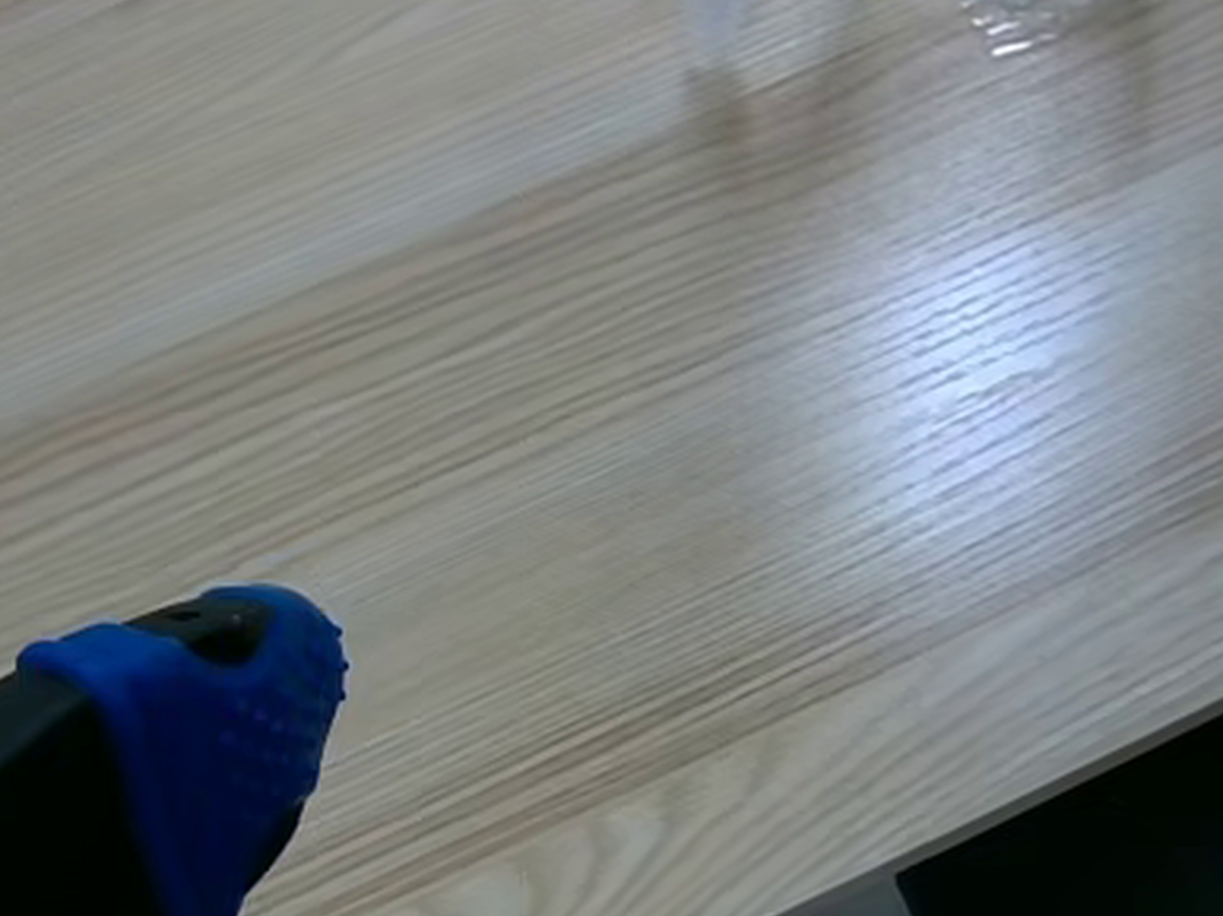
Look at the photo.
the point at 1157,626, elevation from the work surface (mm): 0
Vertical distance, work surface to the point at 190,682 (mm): 173
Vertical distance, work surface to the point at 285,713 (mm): 161
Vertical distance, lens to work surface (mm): 252
